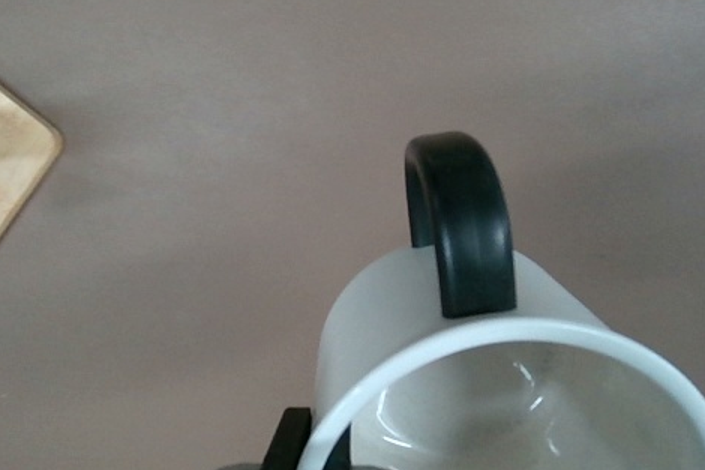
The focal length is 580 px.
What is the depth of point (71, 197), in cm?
43.1
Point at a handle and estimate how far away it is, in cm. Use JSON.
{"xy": [461, 222], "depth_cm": 11.8}
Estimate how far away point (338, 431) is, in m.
0.122
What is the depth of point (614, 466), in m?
0.160
